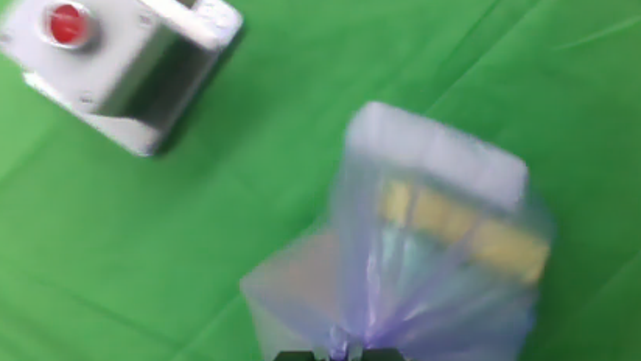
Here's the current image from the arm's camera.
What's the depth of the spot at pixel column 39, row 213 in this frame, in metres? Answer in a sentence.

The spot at pixel column 39, row 213 sits about 0.529 m away.

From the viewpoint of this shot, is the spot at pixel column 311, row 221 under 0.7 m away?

Yes.

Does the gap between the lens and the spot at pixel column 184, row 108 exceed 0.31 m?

Yes.

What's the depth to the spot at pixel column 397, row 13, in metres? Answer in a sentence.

The depth is 0.504 m.

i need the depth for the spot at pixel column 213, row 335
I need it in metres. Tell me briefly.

Looks like 0.527 m.

